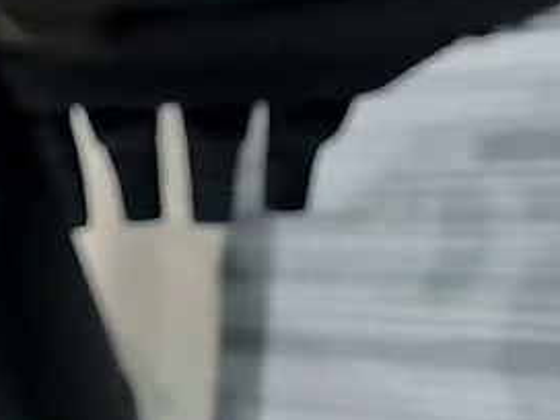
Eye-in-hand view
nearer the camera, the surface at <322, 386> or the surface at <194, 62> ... the surface at <194, 62>
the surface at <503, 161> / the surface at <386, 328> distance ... 0.206 meters
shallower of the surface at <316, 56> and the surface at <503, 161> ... the surface at <316, 56>
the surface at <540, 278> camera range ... 0.627 meters
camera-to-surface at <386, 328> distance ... 0.654 meters
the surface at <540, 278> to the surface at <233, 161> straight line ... 0.569 meters
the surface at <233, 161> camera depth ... 0.124 meters
